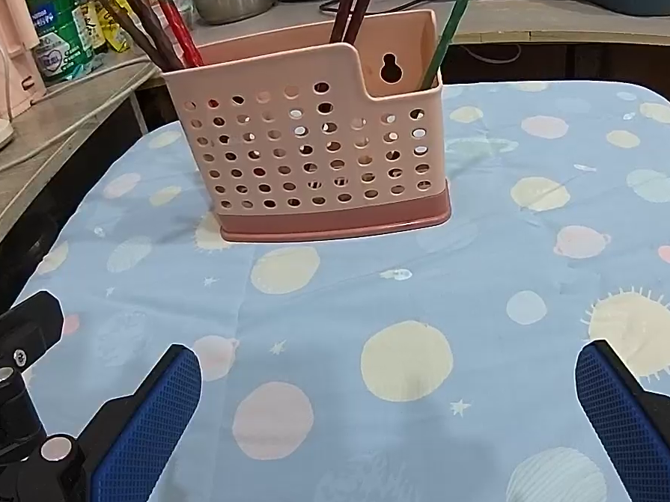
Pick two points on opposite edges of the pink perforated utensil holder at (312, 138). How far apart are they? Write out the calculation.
Real size ≈ 16.0 cm
Opposite edges: (297, 27), (325, 238)
Apparent size = √((325 - 297)² + (238 - 27)²) = 213 px
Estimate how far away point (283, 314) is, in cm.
29.3
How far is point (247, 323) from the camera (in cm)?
29.1
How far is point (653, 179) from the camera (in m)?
0.35
